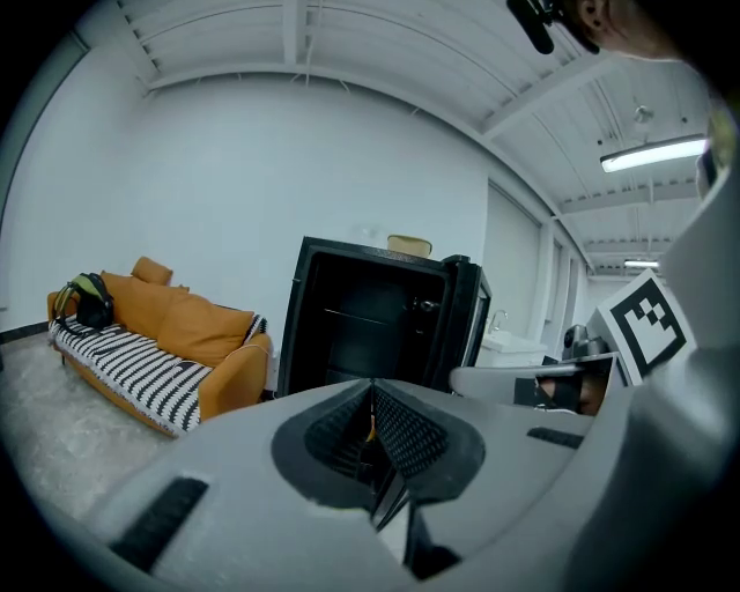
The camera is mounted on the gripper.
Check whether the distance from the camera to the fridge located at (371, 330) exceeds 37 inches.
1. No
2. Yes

1.

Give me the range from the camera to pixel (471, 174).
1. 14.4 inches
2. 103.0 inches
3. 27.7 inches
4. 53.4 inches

4.

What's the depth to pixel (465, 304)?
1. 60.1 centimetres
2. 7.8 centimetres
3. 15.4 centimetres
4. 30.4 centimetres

4.

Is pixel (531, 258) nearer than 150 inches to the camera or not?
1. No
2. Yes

2.

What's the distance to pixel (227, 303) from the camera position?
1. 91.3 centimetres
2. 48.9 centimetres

1.

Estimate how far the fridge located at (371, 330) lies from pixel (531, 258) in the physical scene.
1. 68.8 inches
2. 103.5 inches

2.

